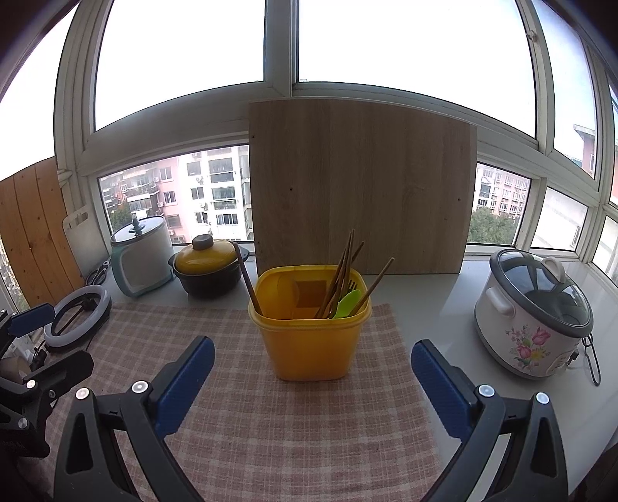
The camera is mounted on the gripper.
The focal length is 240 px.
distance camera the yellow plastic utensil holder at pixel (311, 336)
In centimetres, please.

26.0cm

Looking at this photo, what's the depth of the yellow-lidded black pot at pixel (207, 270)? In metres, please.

0.459m

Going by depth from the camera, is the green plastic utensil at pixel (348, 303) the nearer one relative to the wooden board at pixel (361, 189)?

yes

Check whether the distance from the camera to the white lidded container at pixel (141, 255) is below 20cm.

no

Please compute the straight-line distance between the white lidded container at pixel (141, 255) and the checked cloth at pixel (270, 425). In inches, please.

18.4in

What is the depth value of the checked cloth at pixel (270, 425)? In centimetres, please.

26.7cm

